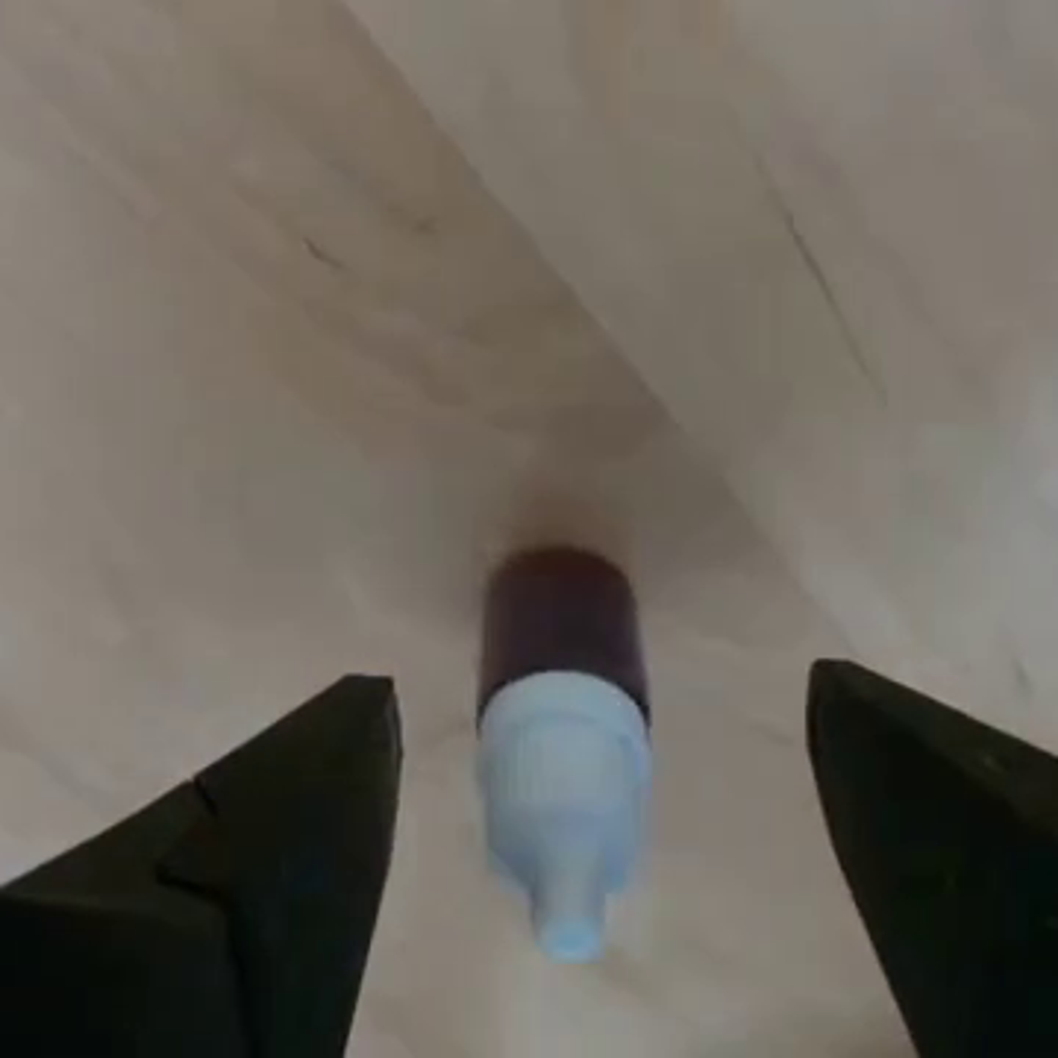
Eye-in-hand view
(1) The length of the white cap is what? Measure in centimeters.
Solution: around 2.7cm
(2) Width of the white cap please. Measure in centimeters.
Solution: Around 1.6cm across.
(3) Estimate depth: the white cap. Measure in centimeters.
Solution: Roughly 9.5cm from the viewpoint.
